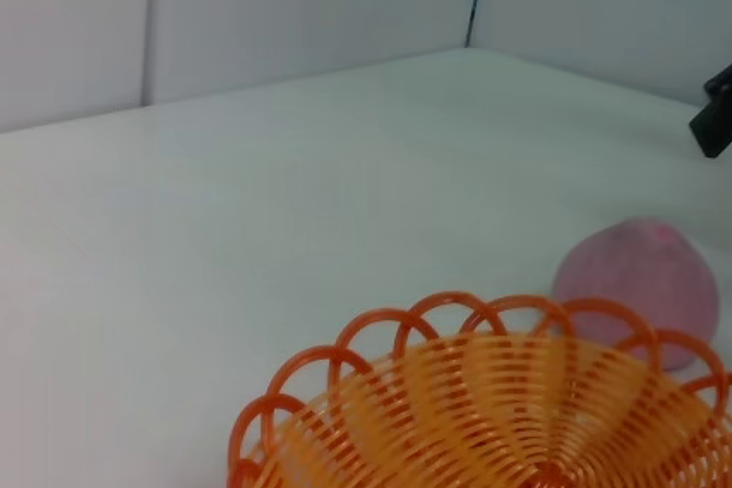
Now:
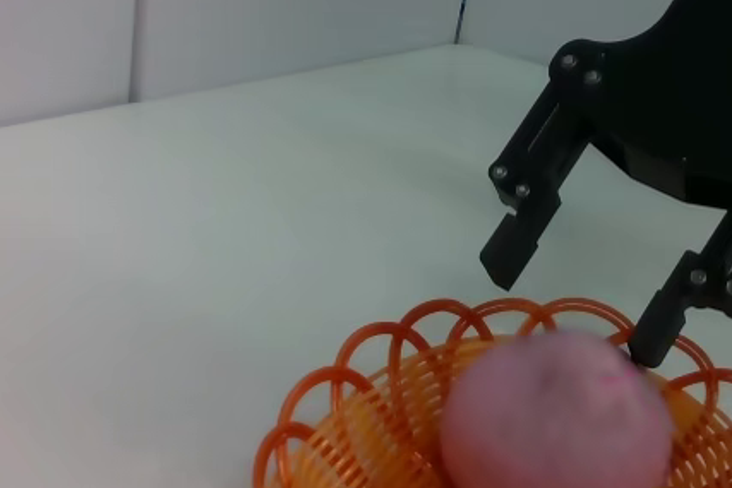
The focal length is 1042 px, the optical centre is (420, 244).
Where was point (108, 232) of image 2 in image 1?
[118, 232]
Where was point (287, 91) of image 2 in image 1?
[298, 94]
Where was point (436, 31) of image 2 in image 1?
[445, 35]
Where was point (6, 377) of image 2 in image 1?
[13, 376]
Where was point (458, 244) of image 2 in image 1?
[468, 245]
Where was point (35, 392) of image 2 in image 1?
[42, 392]
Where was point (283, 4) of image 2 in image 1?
[294, 7]
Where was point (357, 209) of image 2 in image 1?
[366, 211]
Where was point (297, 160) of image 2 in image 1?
[307, 162]
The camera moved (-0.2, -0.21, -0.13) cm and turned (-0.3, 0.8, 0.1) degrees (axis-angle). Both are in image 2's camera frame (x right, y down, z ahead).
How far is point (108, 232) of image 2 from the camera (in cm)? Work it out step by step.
In image 1: (118, 232)
Lens distortion: small
Without the rotation = (118, 232) rotated by (0.3, -0.8, -0.1) degrees = (102, 227)
Shift in x = 102 - 108 = -6 px, too small to triangulate
Depth by eye ≈ 45.0 cm
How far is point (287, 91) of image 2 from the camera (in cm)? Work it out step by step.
In image 1: (298, 94)
Lens distortion: small
Without the rotation = (298, 94) rotated by (0.3, -0.8, -0.1) degrees = (283, 88)
Shift in x = 283 - 287 = -4 px, too small to triangulate
Depth by eye ≈ 68.5 cm
